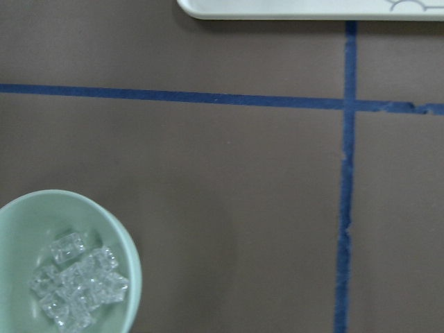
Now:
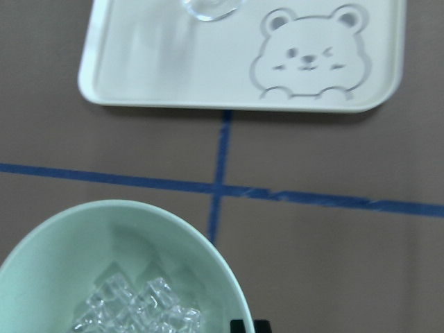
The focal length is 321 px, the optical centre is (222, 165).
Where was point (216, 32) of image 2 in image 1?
out of view
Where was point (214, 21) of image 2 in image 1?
out of view
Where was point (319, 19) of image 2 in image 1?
out of view
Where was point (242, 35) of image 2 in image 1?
out of view
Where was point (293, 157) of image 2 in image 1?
[434, 69]
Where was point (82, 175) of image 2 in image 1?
[179, 96]
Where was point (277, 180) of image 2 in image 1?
[419, 93]
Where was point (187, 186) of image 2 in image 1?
[312, 102]
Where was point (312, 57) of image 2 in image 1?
out of view
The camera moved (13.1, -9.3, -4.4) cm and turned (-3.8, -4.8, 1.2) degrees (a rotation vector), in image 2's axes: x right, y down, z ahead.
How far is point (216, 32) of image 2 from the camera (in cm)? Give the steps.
Same point in image 1: out of view, so can't triangulate
Depth by eye ≈ 32.1 cm
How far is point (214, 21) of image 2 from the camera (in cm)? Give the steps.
Same point in image 1: out of view, so can't triangulate
Depth by eye ≈ 32.4 cm
